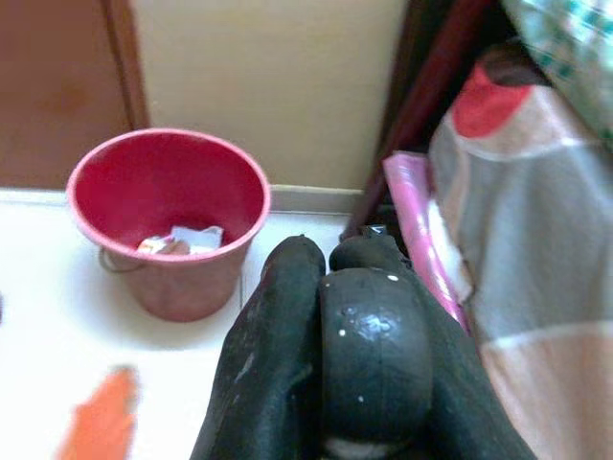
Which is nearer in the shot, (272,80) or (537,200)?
(537,200)

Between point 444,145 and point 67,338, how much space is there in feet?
2.364

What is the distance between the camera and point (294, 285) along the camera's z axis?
6.7 cm

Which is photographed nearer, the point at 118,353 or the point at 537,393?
the point at 537,393

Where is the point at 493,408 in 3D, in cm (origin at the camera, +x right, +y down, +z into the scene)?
(2.9, 2.9, 6.1)

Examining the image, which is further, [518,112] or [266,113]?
[266,113]

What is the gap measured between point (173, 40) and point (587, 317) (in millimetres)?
657

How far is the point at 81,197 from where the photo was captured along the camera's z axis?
594 mm

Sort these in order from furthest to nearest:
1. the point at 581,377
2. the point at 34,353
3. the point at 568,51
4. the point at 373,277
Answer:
the point at 34,353 > the point at 568,51 > the point at 581,377 > the point at 373,277

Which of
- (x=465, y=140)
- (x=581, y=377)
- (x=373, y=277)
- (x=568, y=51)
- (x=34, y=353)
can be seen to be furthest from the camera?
(x=34, y=353)

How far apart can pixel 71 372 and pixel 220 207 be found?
387 millimetres

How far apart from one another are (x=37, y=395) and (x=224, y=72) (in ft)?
2.040

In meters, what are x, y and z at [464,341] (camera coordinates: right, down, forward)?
(0.027, 0.021, 0.068)

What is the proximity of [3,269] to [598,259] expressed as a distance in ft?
3.078

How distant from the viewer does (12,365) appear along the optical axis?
0.653m

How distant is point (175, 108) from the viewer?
720 mm

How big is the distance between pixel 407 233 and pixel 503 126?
19.1 cm

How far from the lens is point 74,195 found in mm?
576

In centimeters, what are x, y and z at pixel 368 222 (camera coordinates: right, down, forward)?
(12.2, -0.2, 79.3)

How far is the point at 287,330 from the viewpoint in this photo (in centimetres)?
6.1

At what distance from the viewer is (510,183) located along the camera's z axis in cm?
43.7

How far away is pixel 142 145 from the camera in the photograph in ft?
2.182

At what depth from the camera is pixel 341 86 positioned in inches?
27.44
